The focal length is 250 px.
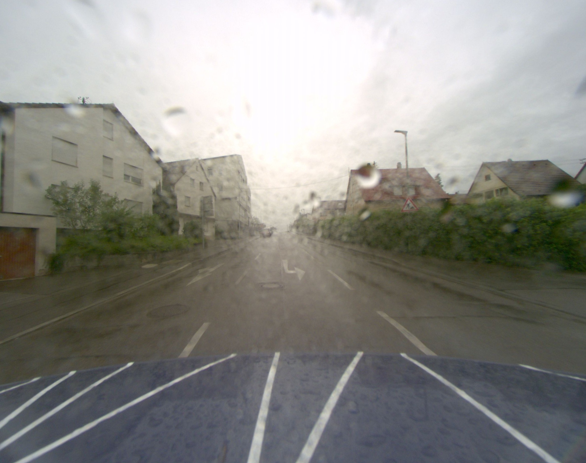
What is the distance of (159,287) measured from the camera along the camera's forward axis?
7.53 metres

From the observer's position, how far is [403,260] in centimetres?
1153

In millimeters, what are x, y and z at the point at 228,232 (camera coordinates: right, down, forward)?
(-10604, 116, 39363)

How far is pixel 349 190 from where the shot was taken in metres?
37.5

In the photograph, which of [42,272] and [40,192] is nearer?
[42,272]

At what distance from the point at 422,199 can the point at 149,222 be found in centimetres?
2971

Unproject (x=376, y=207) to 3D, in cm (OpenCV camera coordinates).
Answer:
(1020, -304, 3119)

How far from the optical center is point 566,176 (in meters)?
35.0

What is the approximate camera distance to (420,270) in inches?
370

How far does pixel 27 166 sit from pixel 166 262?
8.51 metres

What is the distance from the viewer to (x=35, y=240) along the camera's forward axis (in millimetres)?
10164

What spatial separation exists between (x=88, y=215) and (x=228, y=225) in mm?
32288

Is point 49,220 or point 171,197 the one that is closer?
point 49,220

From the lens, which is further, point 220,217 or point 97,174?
point 220,217

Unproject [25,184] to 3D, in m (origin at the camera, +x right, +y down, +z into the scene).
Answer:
(-13.63, -2.40, 11.58)

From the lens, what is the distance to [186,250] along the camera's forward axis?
15.9 meters

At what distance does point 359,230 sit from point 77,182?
18.9 metres

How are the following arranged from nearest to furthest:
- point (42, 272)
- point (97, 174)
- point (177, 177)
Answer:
point (42, 272)
point (97, 174)
point (177, 177)

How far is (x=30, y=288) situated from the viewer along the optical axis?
273 inches

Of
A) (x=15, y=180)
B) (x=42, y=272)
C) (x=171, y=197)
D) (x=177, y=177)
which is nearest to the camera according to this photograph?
(x=42, y=272)

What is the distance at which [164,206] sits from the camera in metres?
18.6

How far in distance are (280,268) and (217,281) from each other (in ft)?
9.65

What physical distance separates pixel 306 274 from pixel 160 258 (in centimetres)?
823
